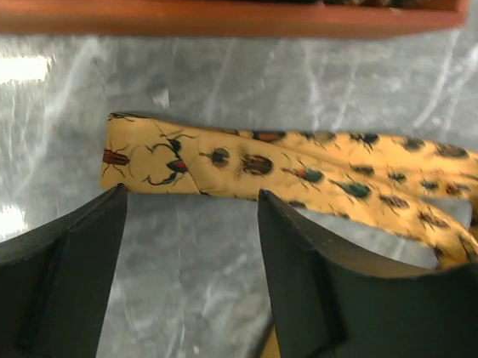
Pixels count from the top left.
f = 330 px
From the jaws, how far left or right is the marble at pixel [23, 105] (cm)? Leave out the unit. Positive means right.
-7.7
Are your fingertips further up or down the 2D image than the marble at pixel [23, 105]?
down
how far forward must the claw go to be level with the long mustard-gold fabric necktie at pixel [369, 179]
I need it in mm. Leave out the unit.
45
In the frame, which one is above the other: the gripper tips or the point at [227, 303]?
the gripper tips
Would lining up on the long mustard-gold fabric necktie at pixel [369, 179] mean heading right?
yep
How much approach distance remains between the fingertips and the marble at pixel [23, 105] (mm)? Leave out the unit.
31
